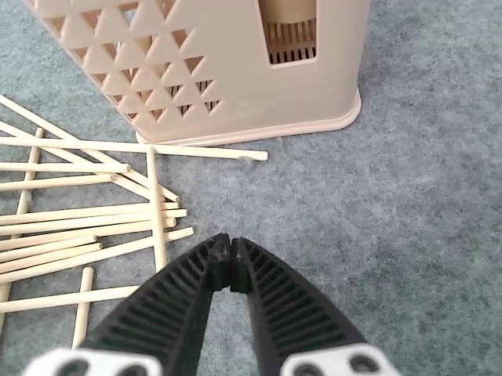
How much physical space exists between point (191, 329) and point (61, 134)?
211mm

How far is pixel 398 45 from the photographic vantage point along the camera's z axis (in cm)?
23.6

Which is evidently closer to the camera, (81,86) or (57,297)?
(57,297)

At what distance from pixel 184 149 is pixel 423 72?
0.517ft

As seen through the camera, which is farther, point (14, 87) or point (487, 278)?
point (14, 87)

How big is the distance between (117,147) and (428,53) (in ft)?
0.684

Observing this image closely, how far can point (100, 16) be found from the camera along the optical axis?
14.2 centimetres

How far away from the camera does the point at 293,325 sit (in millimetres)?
87

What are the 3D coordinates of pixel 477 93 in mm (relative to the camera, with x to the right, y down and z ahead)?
(129, -56, 210)

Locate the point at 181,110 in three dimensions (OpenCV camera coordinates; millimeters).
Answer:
(-43, -44, 199)

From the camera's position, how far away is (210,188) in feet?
0.691

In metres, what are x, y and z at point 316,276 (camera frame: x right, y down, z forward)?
(0.029, 0.044, 0.178)

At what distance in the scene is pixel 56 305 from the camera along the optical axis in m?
0.192

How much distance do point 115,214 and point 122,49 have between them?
95mm

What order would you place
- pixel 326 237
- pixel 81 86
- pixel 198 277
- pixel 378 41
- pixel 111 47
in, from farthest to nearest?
pixel 81 86 > pixel 378 41 > pixel 326 237 > pixel 111 47 > pixel 198 277

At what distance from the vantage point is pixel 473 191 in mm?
184

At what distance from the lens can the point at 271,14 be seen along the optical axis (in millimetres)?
155

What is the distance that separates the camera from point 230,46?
0.158m

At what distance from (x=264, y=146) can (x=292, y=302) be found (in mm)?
134

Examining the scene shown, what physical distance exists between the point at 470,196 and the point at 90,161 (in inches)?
8.94

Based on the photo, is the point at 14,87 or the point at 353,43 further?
the point at 14,87

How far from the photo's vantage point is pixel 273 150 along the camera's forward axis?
21.5cm

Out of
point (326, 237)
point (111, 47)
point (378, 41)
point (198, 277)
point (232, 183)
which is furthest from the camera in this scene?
point (378, 41)
